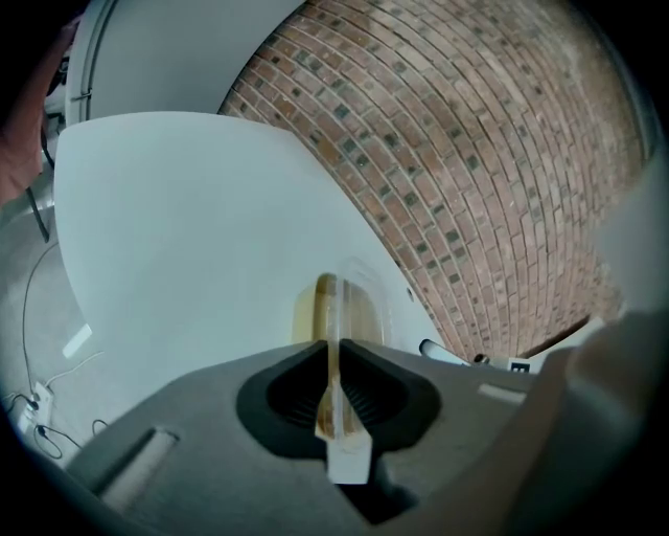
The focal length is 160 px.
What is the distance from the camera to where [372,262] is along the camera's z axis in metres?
0.423

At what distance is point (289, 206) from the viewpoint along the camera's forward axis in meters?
0.262

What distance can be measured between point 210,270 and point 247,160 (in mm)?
217

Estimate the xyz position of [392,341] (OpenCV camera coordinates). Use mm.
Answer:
(131, 168, 322)

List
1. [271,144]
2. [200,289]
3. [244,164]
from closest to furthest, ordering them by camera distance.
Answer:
1. [200,289]
2. [244,164]
3. [271,144]

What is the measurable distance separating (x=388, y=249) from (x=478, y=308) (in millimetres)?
542

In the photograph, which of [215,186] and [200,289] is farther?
[215,186]

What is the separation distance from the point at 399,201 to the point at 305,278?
438 millimetres

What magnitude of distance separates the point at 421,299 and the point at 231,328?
2.401ft

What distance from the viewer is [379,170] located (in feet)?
1.478

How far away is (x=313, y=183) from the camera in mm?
373

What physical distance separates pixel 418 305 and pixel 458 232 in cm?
31.9

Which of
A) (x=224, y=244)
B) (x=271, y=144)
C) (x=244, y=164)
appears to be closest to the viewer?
(x=224, y=244)

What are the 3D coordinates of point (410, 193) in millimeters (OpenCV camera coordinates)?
(248, -240, 458)

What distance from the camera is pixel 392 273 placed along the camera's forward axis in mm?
508

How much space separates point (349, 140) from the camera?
0.426 meters

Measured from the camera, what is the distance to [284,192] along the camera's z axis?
0.887 ft

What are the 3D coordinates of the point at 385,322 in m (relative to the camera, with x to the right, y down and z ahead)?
(0.115, 0.126, 0.334)

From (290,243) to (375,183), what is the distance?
0.402 m

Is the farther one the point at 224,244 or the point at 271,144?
the point at 271,144

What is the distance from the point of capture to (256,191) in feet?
0.718

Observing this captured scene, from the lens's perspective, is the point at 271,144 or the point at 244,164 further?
the point at 271,144

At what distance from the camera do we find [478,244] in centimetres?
45.7
